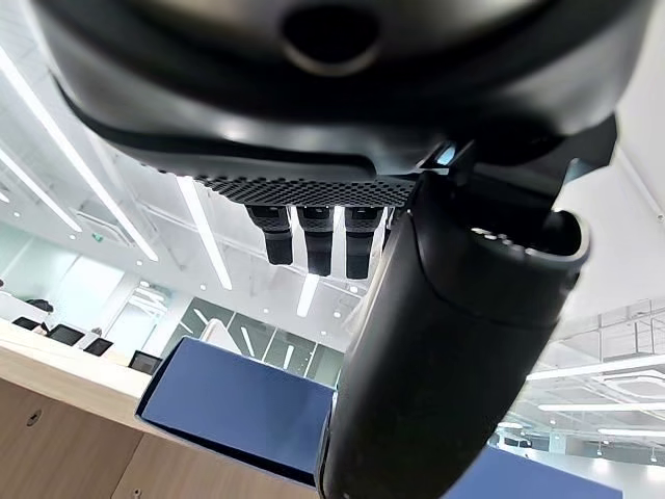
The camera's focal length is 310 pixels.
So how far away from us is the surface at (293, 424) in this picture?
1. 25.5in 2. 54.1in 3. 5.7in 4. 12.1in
3.
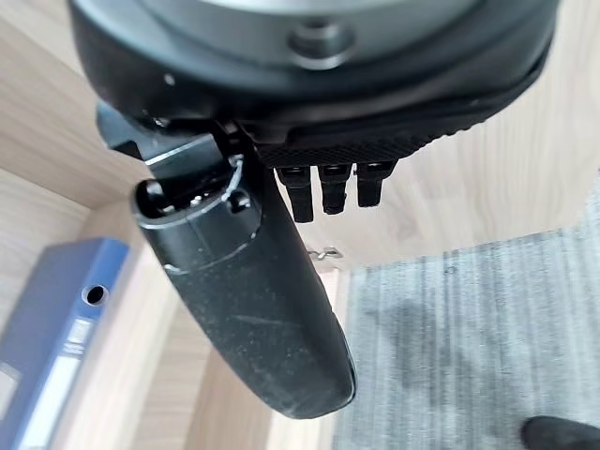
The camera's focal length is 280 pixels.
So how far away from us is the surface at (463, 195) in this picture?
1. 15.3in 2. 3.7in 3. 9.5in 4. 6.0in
1.
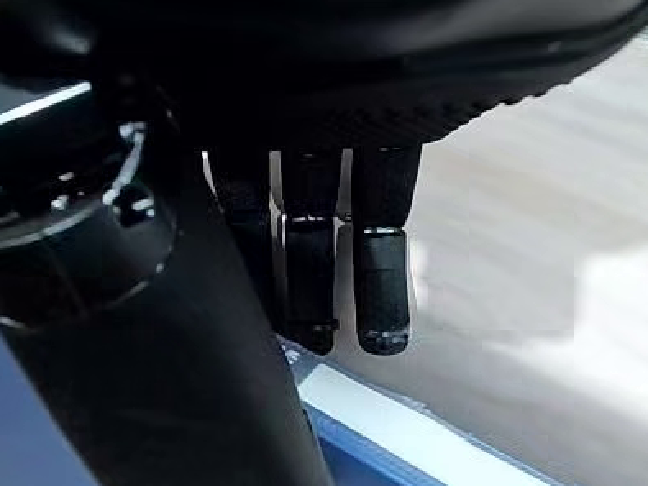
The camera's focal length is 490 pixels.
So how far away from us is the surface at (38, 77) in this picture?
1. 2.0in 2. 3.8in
1.
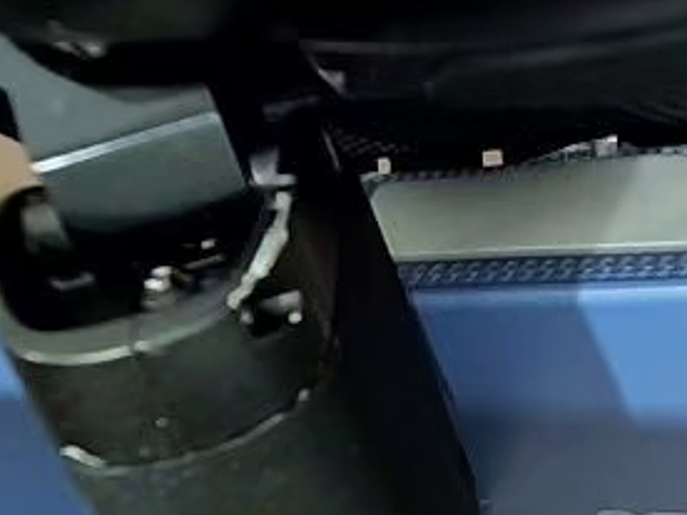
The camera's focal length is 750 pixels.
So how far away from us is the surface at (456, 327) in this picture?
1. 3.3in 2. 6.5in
1.
